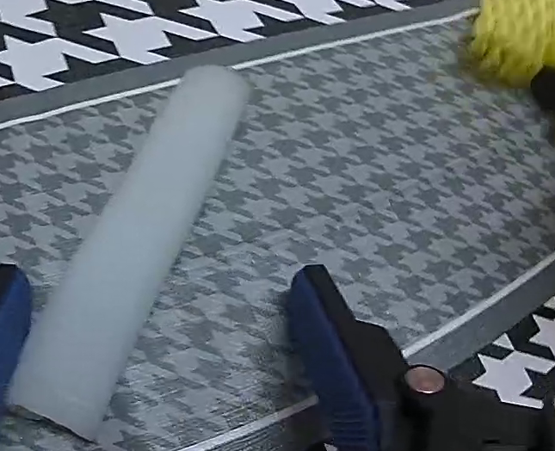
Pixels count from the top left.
the point at (x=428, y=405) camera distance	80mm
camera range to the white foam cylinder at (x=138, y=244)	123mm
how much farther the point at (x=506, y=182) is than the point at (x=301, y=295)	49mm
the point at (x=108, y=274) camera range	117mm
3D distance between the point at (x=164, y=161) and the point at (x=506, y=182)	113mm
viewer distance to the point at (x=164, y=161)	135mm
farther item, the point at (x=212, y=203) vs the point at (x=305, y=278)	The point at (x=212, y=203)
